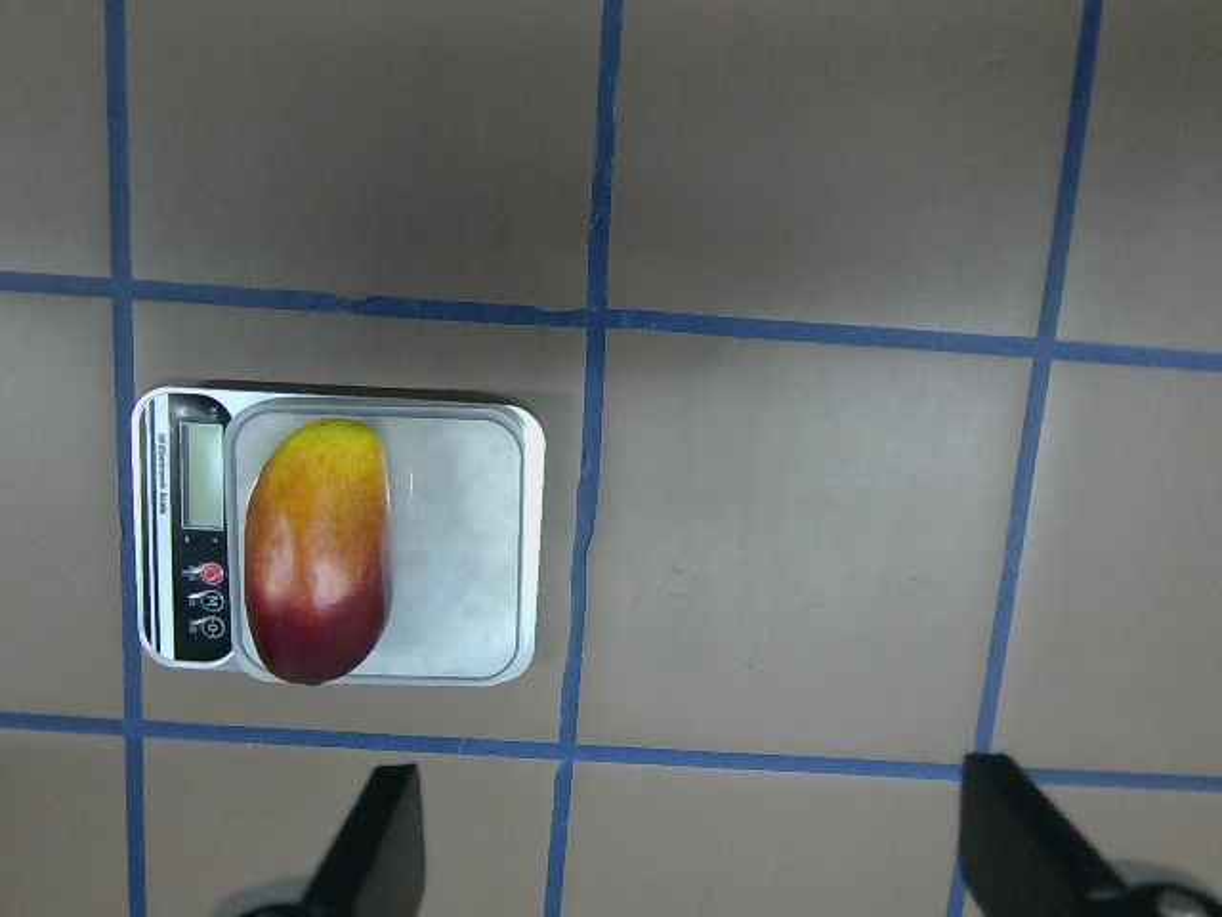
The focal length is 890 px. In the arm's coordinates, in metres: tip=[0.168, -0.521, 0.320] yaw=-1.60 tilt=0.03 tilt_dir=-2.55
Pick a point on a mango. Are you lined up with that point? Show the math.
Mango: at (316, 543)
Spot straight below the gripper: (633, 488)
Gap right in the picture ~ -0.141 m
Gap up in the picture ~ -0.006 m
Picture right, in the arm's axes = (cos(yaw), sin(yaw)) = (cos(-1.60), sin(-1.60)) = (-0.029, -1.000)
Picture up, in the arm's axes = (-sin(yaw), cos(yaw)) = (1.000, -0.029)
Move = gap right * picture right + gap up * picture up = -0.141 * (-0.029, -1.000) + (-0.006) * (1.000, -0.029) = (-0.002, 0.141) m
New position = tip + move = (0.168, -0.521) + (-0.002, 0.141) = (0.166, -0.380) m
Length of the move = sqrt((-0.002)**2 + 0.141**2) = 0.141 m
Lined up (within 0.02 m)? 0.141 >= 0.02, so no
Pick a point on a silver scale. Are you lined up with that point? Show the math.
Silver scale: at (464, 459)
Spot straight below the gripper: (633, 488)
Gap right in the picture ~ -0.083 m
Gap up in the picture ~ 0.023 m
Picture right, in the arm's axes = (cos(yaw), sin(yaw)) = (cos(-1.60), sin(-1.60)) = (-0.029, -1.000)
Picture up, in the arm's axes = (-sin(yaw), cos(yaw)) = (1.000, -0.029)
Move = gap right * picture right + gap up * picture up = -0.083 * (-0.029, -1.000) + 0.023 * (1.000, -0.029) = (0.025, 0.082) m
New position = tip + move = (0.168, -0.521) + (0.025, 0.082) = (0.193, -0.439) m
Length of the move = sqrt(0.025**2 + 0.082**2) = 0.086 m
Lined up (within 0.02 m)? 0.086 >= 0.02, so no
